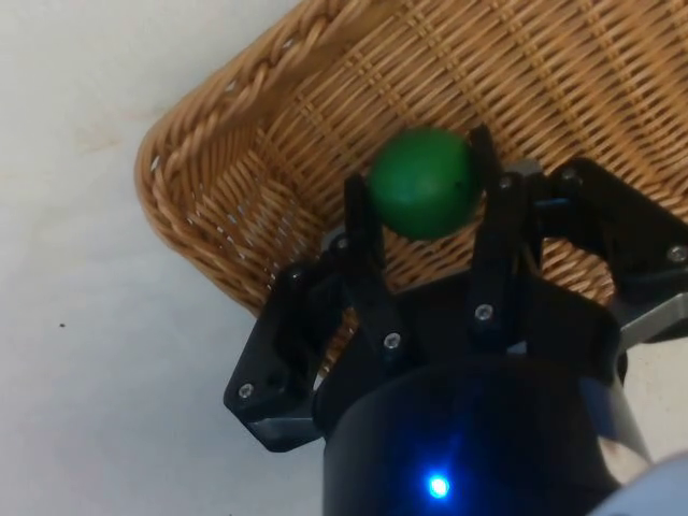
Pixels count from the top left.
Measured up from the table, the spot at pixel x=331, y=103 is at 0.6 inches.
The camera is 10.6 inches above the table.
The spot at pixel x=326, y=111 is 0.6 inches above the table.
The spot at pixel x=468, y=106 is 0.6 inches above the table.
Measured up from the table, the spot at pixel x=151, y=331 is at 0.0 inches.
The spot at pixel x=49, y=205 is 0.0 inches above the table.
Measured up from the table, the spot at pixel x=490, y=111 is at 0.6 inches.
